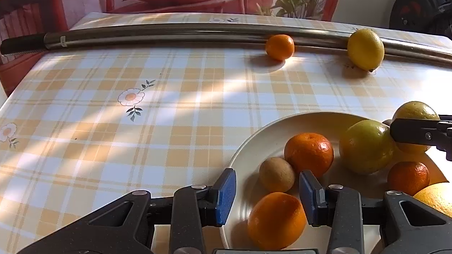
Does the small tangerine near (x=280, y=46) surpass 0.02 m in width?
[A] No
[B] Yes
B

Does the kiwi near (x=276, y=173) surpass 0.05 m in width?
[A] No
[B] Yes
A

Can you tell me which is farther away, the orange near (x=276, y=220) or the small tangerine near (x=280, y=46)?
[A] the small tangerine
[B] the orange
A

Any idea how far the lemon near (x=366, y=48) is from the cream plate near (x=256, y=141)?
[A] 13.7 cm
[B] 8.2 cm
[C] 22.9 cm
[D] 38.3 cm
C

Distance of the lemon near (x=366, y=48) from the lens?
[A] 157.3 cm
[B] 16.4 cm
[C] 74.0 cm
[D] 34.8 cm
D

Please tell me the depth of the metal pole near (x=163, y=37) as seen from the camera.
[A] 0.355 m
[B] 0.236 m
A

